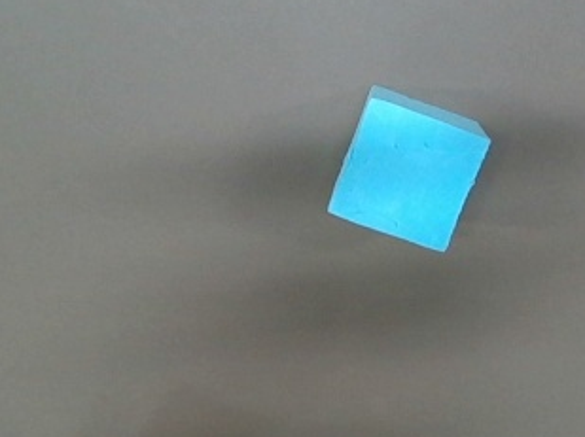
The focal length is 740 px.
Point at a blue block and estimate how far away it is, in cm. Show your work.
Pixel: (413, 159)
Edge pixels: (387, 234), (433, 108)
Span in the image = sqrt((433 - 387)^2 + (234 - 108)^2) = 134 px
Real span ≈ 6.4 cm
Distance from the camera = focal length * real span / span in the image = 740 * 6.4 / 134 = 35.3 cm
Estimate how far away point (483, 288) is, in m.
0.43
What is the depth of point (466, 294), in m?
0.43
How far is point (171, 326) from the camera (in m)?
0.43
